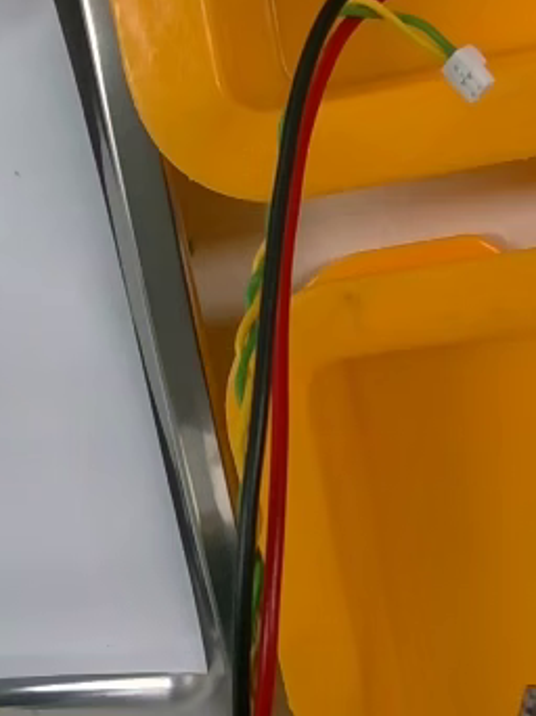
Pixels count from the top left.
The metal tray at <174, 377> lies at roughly 203 millimeters from the camera.
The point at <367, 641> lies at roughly 188 millimeters from the camera.
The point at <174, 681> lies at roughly 256 millimeters from the camera.
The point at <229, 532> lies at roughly 213 millimeters from the camera.
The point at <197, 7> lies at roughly 141 millimeters from the camera.
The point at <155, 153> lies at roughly 186 millimeters from the camera.
